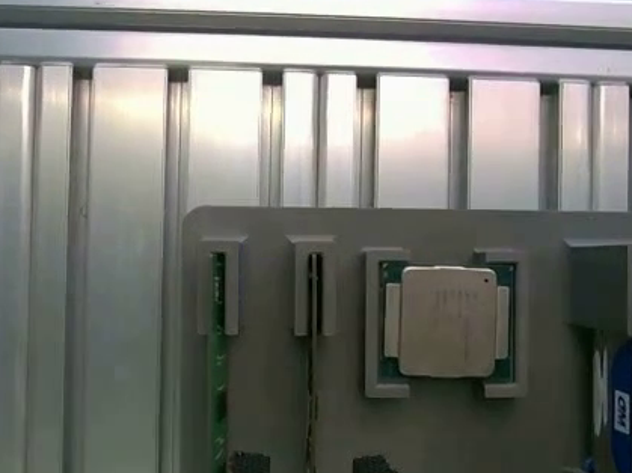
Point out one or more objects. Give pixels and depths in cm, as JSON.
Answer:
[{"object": "ram", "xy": [314, 396], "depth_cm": 22.1}, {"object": "processor", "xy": [448, 323], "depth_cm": 23.3}, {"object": "holder", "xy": [448, 464], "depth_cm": 24.4}]

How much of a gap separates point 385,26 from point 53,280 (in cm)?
17.8

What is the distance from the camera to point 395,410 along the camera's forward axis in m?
0.242

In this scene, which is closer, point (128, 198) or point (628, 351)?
point (628, 351)

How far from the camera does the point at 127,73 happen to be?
0.811ft

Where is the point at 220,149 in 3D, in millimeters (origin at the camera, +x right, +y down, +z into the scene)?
(-40, -36, 249)

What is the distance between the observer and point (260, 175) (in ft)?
0.824

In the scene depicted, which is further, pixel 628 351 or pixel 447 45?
pixel 447 45

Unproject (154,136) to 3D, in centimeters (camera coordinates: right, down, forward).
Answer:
(-6.8, -4.2, 24.7)

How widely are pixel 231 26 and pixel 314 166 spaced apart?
7.1 cm

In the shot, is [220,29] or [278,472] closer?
[278,472]

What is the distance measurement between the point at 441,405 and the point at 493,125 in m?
0.121

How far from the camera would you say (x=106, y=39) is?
247 millimetres

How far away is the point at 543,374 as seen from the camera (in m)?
0.249

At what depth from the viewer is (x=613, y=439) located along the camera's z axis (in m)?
0.230

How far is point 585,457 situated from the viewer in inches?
9.84

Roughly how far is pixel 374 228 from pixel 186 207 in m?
0.079

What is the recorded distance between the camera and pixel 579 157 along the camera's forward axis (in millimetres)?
264
